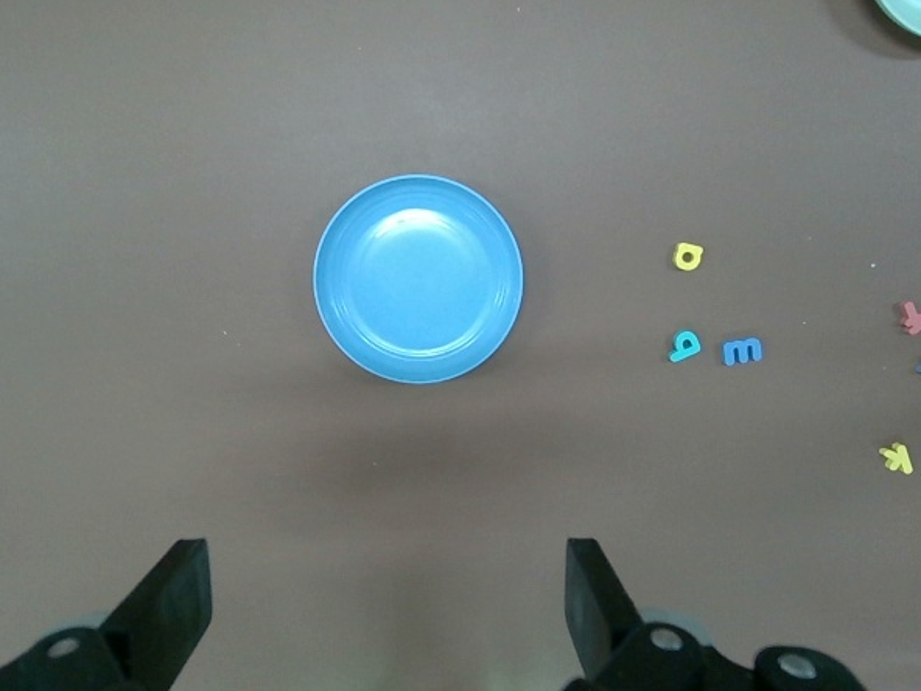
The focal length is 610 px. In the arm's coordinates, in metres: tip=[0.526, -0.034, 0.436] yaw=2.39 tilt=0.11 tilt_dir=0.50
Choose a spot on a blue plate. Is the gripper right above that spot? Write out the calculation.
Blue plate: at (419, 279)
Going straight down, the gripper lands at: (432, 303)
Error right in the image ≈ -0.013 m
Error up in the image ≈ 0.024 m
Image right, in the arm's axes = (cos(yaw), sin(yaw)) = (cos(2.39), sin(2.39)) = (-0.731, 0.683)
Image up, in the arm's axes = (-sin(yaw), cos(yaw)) = (-0.683, -0.731)
Move = error right × image right + error up × image up = -0.013 × (-0.731, 0.683) + 0.024 × (-0.683, -0.731) = (-0.007, -0.026) m
Goal = tip + move = (0.526, -0.034) + (-0.007, -0.026) = (0.519, -0.060) m
Distance to move = √((-0.007)² + (-0.026)²) = 0.027 m
Lined up (within 0.02 m)? 0.027 ≥ 0.02, so no
